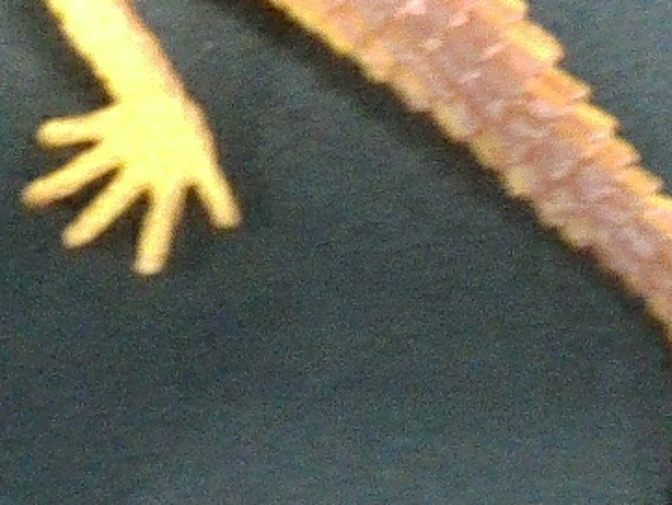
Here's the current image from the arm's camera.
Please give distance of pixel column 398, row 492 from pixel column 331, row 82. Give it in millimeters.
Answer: 58
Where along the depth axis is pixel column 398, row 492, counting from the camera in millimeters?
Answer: 157
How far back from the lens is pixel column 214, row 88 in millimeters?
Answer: 155
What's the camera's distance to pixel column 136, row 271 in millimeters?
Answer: 156
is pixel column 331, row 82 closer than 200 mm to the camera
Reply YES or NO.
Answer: YES
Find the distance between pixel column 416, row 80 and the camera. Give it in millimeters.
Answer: 142
